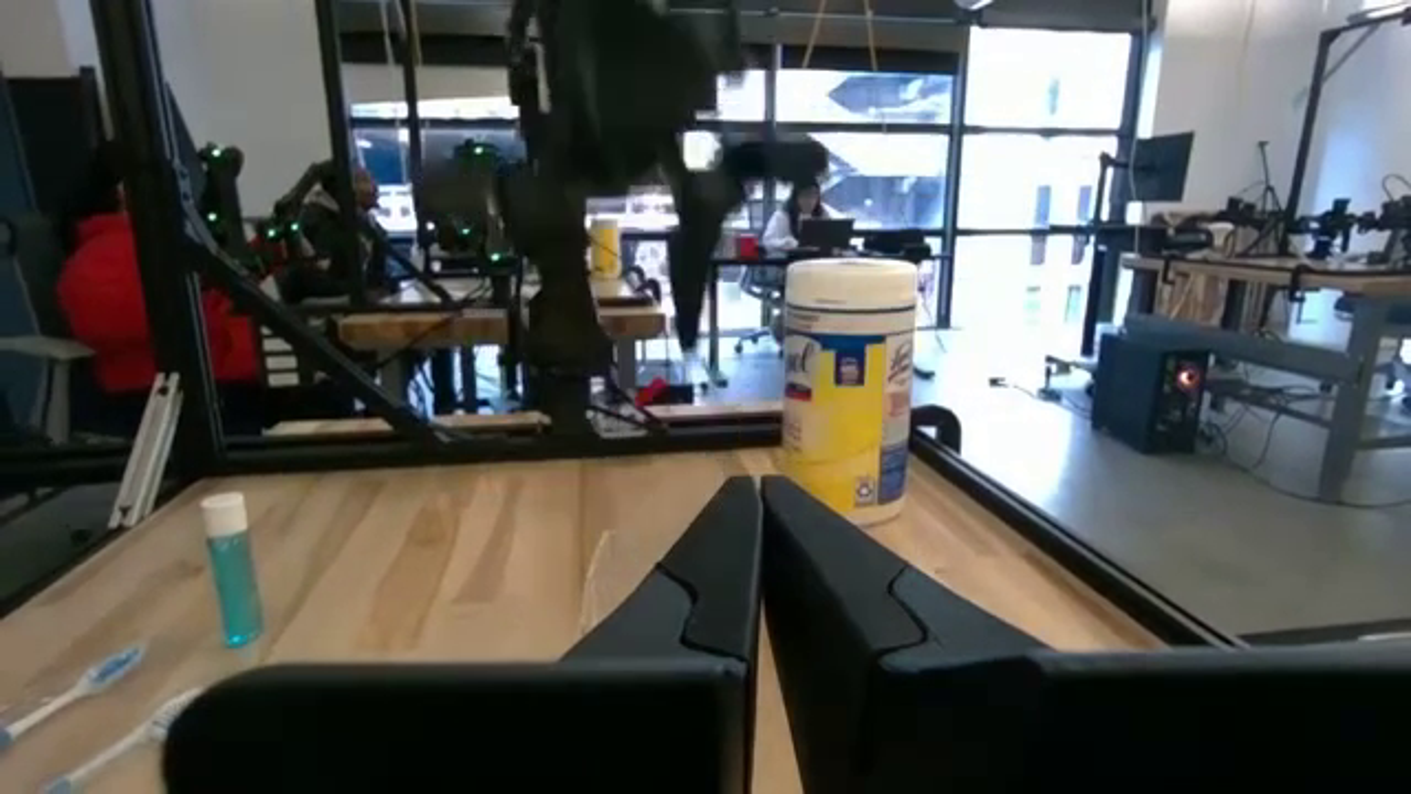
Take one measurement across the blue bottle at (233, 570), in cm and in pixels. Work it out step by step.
Real size: about 9.2 cm
Opposite edges: (221, 494), (245, 642)
Size in pixels = sqrt((245 - 221)^2 + (642 - 494)^2) = 150 px
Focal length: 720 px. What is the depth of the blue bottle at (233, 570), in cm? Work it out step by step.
Distance = focal length * real size / size in pixels = 720 * 9.2 / 150 = 44.2 cm
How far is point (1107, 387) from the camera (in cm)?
332.0
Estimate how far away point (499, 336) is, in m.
1.682
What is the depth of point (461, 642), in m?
0.436
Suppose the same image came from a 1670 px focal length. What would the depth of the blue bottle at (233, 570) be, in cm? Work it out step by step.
Distance = focal length * real size / size in pixels = 1670 * 9.2 / 150 = 102.4 cm
